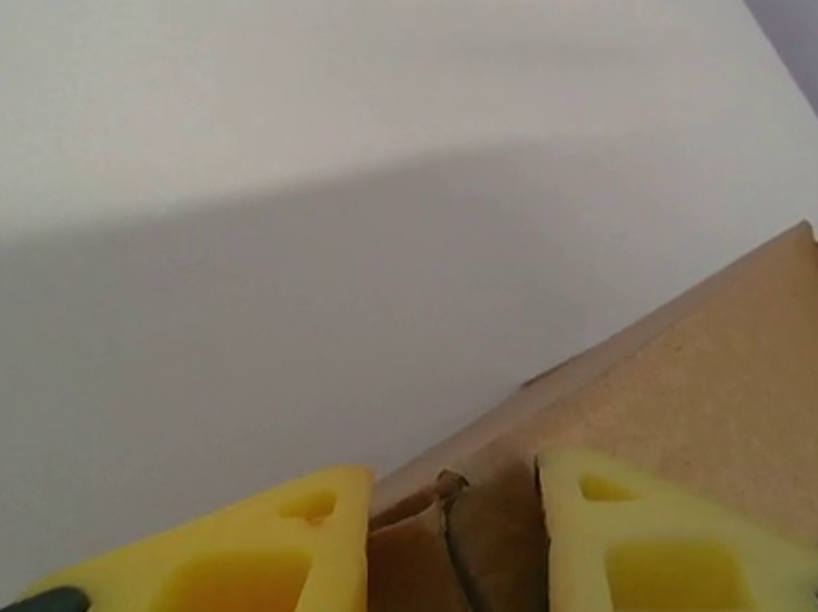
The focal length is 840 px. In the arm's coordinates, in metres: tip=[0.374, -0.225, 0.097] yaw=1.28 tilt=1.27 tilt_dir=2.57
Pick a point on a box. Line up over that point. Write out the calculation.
Box: pixel (706, 383)
Where the gripper would land: (460, 500)
Error right in the picture ≈ 0.041 m
Error up in the picture ≈ 0.026 m
Picture right, in the arm's axes = (cos(yaw), sin(yaw)) = (cos(1.28), sin(1.28)) = (0.287, 0.958)
Picture up, in the arm's axes = (-sin(yaw), cos(yaw)) = (-0.958, 0.287)
Move = error right × picture right + error up × picture up = 0.041 × (0.287, 0.958) + 0.026 × (-0.958, 0.287) = (-0.013, 0.047) m
Goal = tip + move = (0.374, -0.225) + (-0.013, 0.047) = (0.361, -0.178) m
Length of the move = √((-0.013)² + 0.047²) = 0.049 m
Lined up before moving (within 0.02 m)? 0.049 ≥ 0.02, so no
